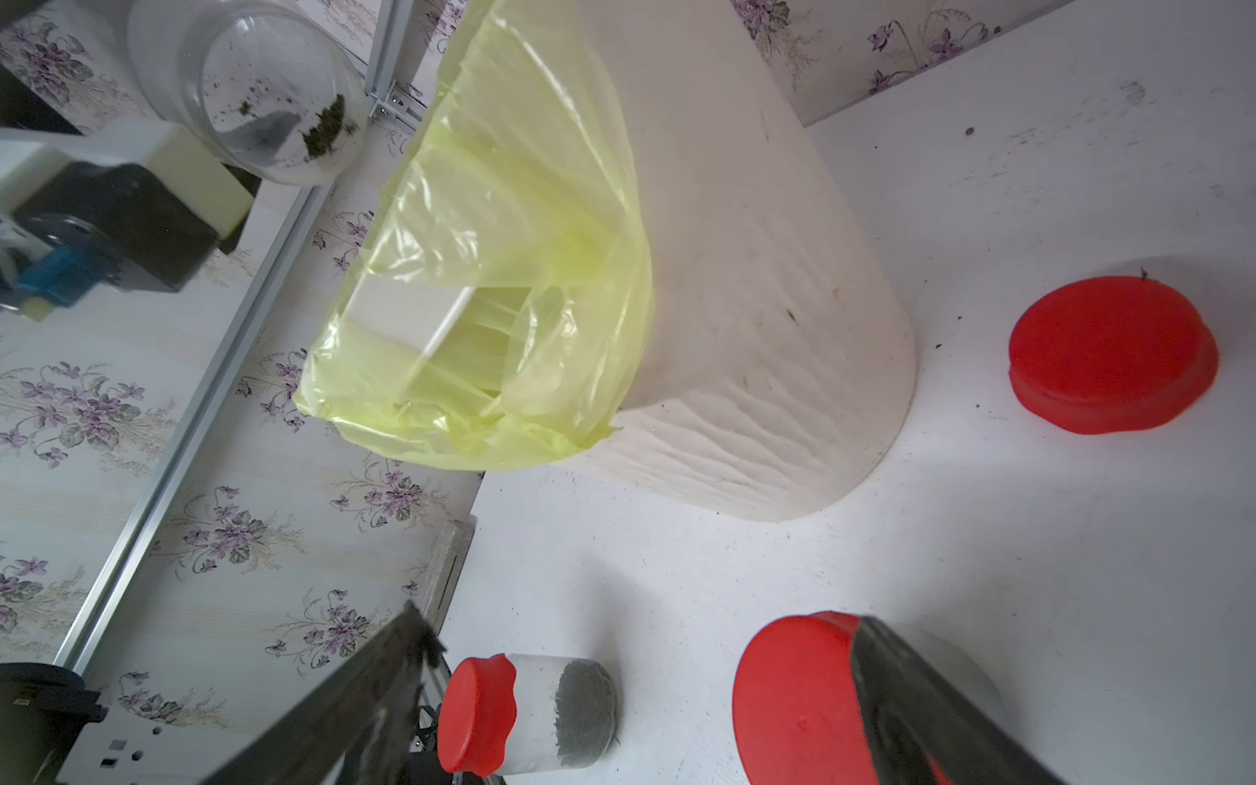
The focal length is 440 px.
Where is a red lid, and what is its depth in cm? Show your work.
Pixel: (1114, 347)
Edge pixels: (1105, 277), (1119, 430)
Size in pixels = √((1119 − 1105)² + (430 − 277)²) = 154 px
True size ≈ 7.0 cm
Distance = focal length × true size ÷ size in pixels = 440 × 7.0 ÷ 154 = 20.0 cm
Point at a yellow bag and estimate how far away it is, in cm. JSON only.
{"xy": [507, 210], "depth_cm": 11.5}
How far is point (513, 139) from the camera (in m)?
0.11
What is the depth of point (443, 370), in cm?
14.7
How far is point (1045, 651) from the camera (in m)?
0.21
